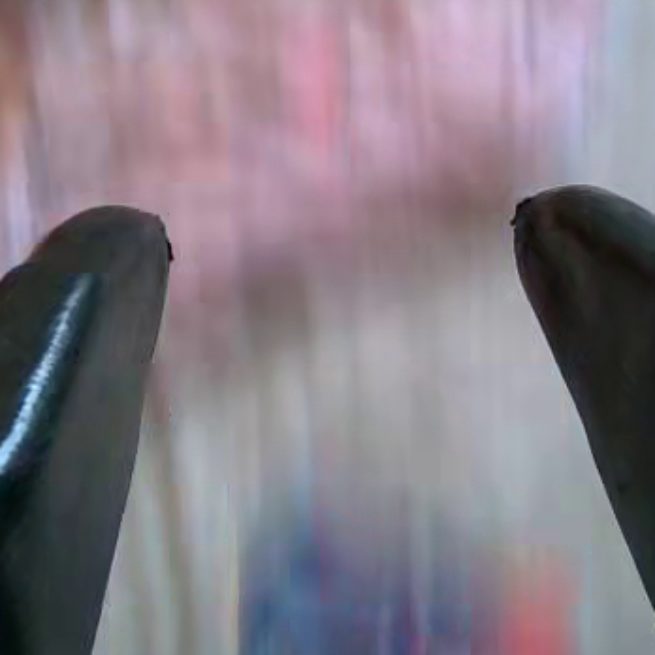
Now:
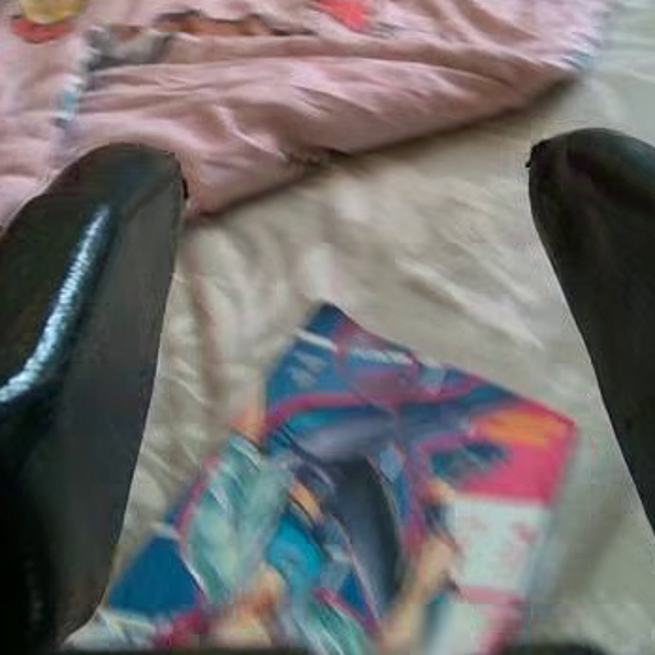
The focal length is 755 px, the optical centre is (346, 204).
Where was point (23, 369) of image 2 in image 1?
on the gripper
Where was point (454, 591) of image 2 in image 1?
out of view
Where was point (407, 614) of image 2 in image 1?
out of view
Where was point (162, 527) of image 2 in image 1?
out of view
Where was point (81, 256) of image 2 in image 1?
on the gripper
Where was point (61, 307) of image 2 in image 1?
on the gripper
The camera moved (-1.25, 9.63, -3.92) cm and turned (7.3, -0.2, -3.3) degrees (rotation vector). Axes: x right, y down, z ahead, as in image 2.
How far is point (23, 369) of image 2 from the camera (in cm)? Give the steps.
Same point in image 1: it moves with the camera, so can't triangulate
Depth by eye: about 5.8 cm
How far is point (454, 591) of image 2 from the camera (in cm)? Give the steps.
Same point in image 1: out of view, so can't triangulate
Depth by eye: about 30.4 cm
